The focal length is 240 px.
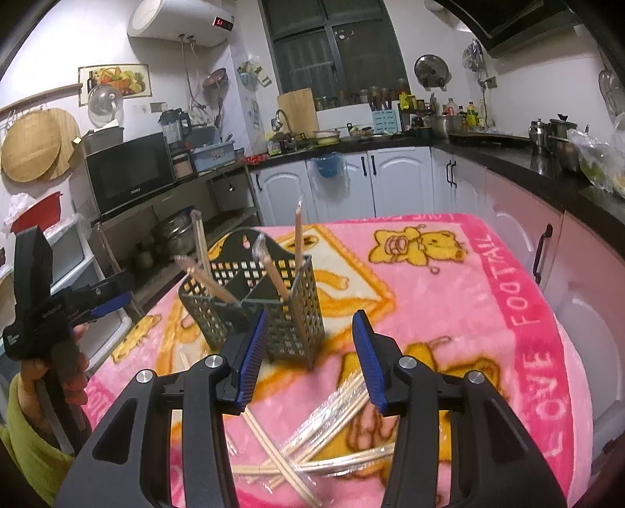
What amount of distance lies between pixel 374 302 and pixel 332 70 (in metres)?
2.21

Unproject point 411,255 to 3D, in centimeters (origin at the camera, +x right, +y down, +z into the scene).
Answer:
(20.5, -0.3, 45.3)

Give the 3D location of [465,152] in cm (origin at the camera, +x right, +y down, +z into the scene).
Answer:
(56.5, -38.0, 68.1)

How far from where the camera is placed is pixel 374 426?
193 mm

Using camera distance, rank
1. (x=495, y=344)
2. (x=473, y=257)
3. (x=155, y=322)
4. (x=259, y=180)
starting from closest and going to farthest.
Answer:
(x=495, y=344), (x=473, y=257), (x=155, y=322), (x=259, y=180)

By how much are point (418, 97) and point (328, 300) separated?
1936 millimetres

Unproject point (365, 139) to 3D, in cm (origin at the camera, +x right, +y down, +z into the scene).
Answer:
(38.4, -81.3, 148.7)

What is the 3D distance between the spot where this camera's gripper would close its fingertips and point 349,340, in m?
0.20

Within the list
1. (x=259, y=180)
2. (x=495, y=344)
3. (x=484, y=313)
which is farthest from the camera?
(x=259, y=180)

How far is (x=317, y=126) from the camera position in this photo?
6.021ft

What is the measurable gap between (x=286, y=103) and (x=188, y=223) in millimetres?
1415

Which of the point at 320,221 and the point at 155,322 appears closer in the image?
the point at 155,322

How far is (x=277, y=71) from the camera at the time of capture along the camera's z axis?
67.63 inches

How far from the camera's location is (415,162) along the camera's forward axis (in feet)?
4.30

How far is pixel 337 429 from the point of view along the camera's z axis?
19.6 centimetres

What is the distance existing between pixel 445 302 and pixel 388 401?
0.32m

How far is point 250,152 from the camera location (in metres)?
1.83

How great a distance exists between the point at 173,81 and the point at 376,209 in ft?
5.94

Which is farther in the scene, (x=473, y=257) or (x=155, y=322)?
(x=155, y=322)

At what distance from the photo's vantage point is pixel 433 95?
139.4 cm

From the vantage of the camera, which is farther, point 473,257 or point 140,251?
point 140,251

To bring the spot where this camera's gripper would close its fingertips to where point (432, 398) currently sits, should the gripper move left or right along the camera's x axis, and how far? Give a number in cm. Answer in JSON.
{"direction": "right", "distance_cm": 3.6}

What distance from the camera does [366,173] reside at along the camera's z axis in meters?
1.44

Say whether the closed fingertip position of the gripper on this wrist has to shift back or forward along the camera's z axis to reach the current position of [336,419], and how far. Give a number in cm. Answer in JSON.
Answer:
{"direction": "forward", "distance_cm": 7.7}

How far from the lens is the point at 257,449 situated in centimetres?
18.8

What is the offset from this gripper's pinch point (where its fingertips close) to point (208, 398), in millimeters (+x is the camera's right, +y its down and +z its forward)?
(-32, 6, -71)

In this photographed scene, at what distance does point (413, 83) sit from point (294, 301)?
2.08 meters
